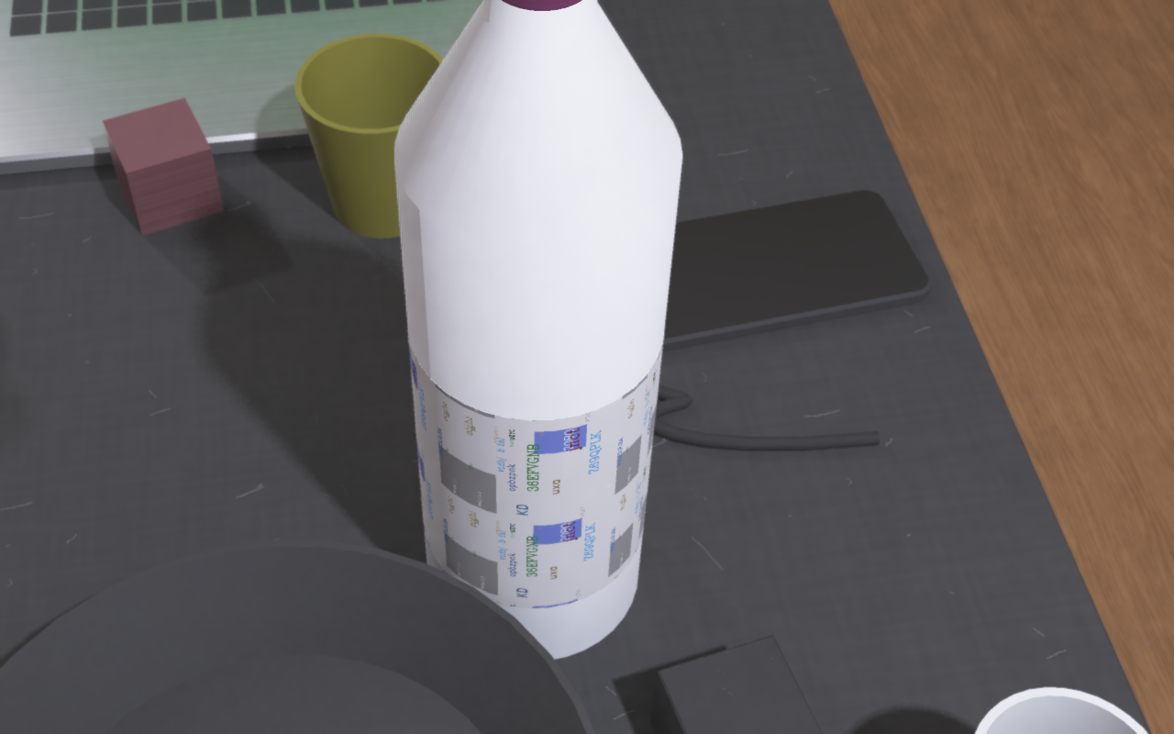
### Guess how far the cube at <163, 166> is from the lens. In cm, please.
74.7

### What distance is there between the cup at <363, 99> and the cube at <163, 166>? In cm, please.
10.3

### Please report the distance between the lens and the cup at <363, 99>. In cm, please.
77.6

### Estimate the true distance between pixel <481, 390> and pixel <188, 46>. In cm, please.
43.5

### How far away does pixel <940, 195> sit from the point where this was shot? In cm, please.
170.1

### At what distance from the camera does pixel <766, 161> appear? In cm, please.
82.3

